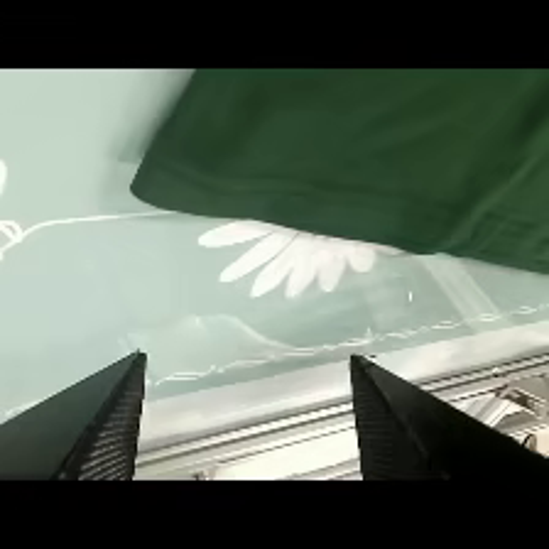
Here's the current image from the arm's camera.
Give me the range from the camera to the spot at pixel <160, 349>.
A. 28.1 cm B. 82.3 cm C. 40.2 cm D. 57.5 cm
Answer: A
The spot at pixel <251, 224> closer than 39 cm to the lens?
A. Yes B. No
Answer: A
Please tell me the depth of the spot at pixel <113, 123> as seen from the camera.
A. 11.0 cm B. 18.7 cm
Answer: B
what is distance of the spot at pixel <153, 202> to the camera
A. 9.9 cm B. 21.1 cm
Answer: B
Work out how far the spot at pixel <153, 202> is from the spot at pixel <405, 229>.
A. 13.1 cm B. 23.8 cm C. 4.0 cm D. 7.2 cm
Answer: A
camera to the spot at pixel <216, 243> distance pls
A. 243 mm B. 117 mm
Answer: A
